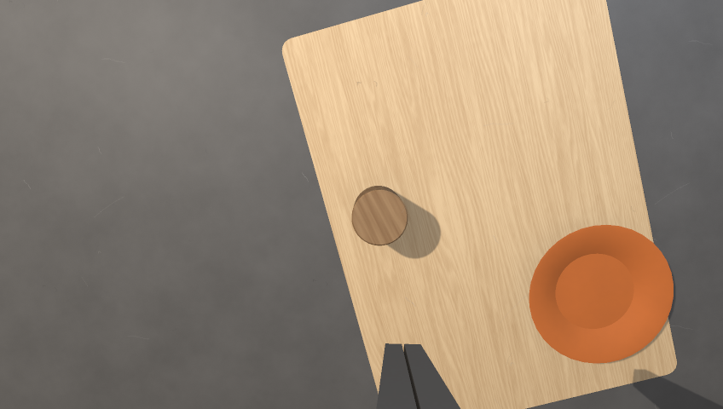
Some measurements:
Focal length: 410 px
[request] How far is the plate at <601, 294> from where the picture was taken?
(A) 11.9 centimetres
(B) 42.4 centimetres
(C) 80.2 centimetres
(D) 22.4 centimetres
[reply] (B) 42.4 centimetres
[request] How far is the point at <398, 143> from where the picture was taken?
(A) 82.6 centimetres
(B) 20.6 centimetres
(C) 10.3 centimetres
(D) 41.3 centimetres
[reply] (D) 41.3 centimetres
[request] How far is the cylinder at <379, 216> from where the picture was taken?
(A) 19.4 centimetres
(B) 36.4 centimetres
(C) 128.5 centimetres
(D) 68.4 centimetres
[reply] (B) 36.4 centimetres
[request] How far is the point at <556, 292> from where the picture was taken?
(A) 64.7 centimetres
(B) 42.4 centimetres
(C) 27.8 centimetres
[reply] (B) 42.4 centimetres
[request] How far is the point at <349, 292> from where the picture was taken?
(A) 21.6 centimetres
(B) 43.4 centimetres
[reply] (B) 43.4 centimetres
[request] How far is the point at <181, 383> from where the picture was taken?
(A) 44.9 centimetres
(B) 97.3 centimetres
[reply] (A) 44.9 centimetres
